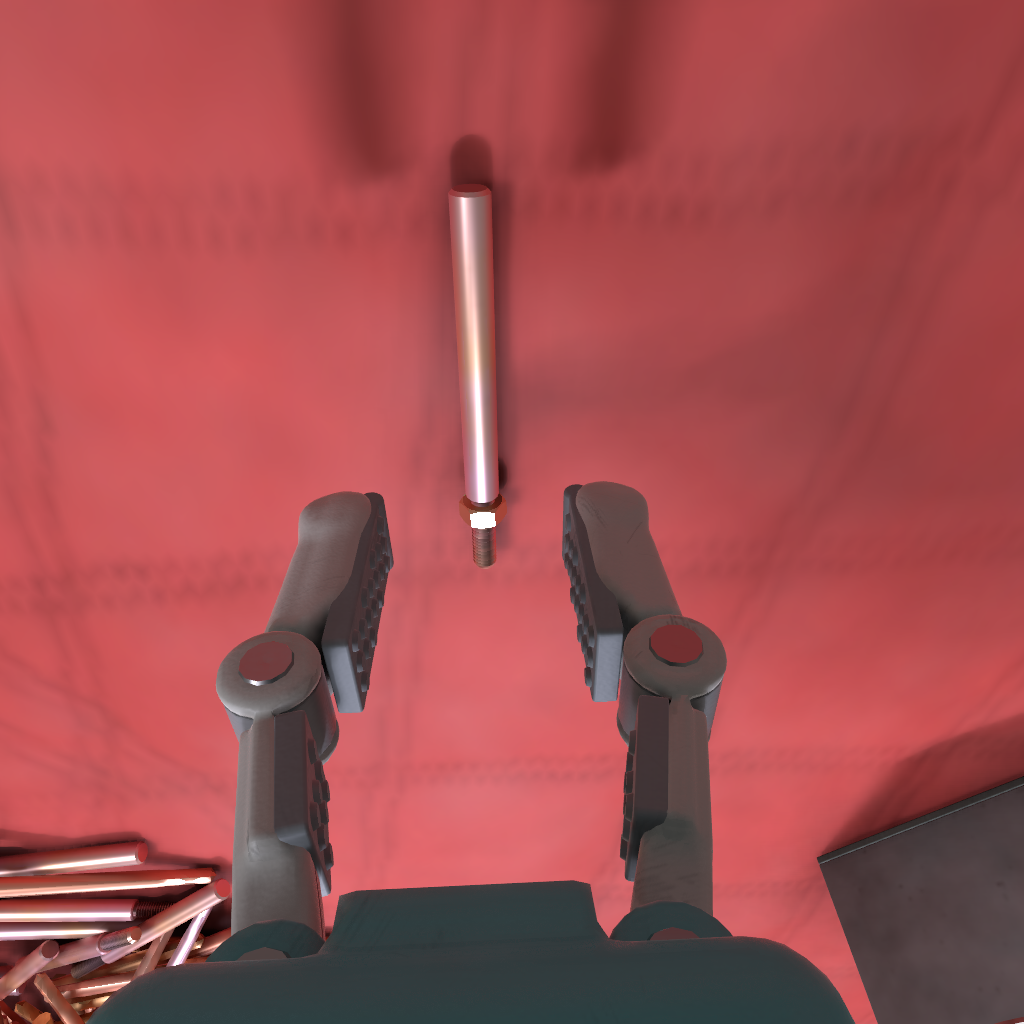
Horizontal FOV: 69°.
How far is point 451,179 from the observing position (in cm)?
14.2

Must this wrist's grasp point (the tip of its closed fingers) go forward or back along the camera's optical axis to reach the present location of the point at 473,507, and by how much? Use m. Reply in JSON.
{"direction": "forward", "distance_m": 0.059}

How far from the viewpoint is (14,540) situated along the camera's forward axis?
190mm

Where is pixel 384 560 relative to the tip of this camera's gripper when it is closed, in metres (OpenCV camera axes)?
(-0.016, 0.000, 0.005)

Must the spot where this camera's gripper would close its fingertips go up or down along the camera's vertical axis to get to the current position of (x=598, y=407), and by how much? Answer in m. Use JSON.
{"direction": "up", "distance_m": 0.033}

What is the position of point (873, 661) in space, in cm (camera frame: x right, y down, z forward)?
(11.2, 4.6, 23.1)

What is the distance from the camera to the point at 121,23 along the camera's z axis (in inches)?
4.87

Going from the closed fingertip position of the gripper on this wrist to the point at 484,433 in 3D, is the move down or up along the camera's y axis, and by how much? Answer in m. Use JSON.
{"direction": "up", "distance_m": 0.026}

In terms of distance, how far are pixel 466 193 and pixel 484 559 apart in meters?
0.09

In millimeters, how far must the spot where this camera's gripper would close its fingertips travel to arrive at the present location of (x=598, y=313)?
67

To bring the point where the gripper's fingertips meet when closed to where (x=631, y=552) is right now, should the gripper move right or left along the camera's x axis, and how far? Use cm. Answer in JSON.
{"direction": "right", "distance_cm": 2.3}

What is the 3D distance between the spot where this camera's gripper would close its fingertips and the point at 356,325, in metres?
0.07

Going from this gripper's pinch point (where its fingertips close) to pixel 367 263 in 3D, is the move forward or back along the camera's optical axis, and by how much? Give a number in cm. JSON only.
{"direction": "forward", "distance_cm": 3.1}

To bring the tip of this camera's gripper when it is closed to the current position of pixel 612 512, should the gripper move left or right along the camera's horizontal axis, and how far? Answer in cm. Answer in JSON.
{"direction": "right", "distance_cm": 2.1}

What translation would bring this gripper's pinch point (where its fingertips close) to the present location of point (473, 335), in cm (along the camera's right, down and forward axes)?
(-0.2, -4.4, 3.2)

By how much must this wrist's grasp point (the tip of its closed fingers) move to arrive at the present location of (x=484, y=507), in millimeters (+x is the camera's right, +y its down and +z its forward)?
(-1, -9, 59)

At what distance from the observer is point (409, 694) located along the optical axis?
0.766 ft

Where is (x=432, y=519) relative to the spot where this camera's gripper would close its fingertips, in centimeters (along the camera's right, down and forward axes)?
(-1.5, -0.6, 7.4)
